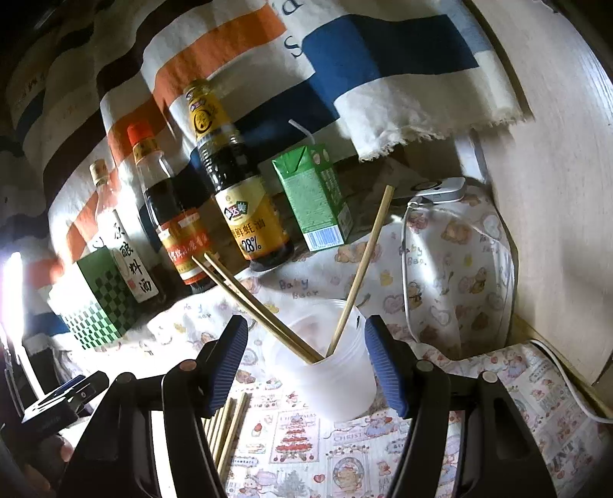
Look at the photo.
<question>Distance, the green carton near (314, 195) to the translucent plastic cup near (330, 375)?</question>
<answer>~164 mm</answer>
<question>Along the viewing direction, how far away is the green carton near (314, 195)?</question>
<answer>~224 mm</answer>
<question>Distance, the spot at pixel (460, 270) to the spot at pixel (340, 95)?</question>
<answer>~237 mm</answer>
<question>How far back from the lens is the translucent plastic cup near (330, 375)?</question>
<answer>~170 mm</answer>
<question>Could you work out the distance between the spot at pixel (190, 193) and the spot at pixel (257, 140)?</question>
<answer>~120 mm</answer>
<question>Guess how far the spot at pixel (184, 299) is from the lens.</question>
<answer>~282 mm</answer>
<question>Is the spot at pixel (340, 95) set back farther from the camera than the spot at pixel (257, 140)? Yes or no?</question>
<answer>no</answer>
